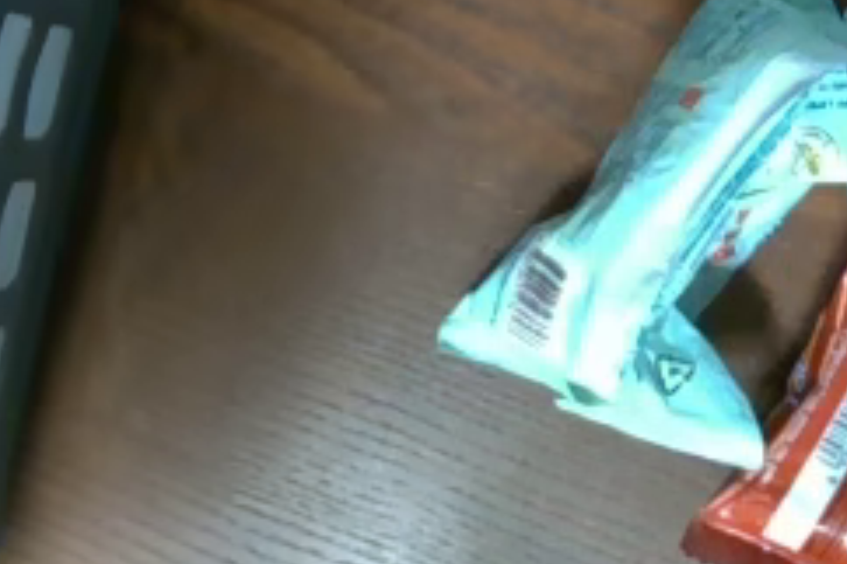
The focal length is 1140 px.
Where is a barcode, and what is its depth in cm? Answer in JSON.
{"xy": [537, 274], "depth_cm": 26.1}
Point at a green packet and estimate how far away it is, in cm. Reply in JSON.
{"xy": [761, 117], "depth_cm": 23.9}
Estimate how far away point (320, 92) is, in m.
0.30
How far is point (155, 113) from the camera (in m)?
0.31
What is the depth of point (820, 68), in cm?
23.6
